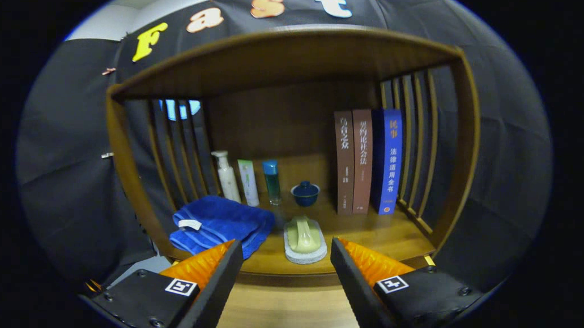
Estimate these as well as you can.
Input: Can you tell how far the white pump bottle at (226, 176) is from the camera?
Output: 18.8 inches
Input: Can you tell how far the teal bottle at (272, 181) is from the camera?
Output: 18.8 inches
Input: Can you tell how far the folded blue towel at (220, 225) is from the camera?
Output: 12.2 inches
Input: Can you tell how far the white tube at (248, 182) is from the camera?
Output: 19.0 inches
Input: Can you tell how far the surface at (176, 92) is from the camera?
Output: 12.5 inches
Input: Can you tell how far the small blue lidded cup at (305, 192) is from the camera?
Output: 17.9 inches
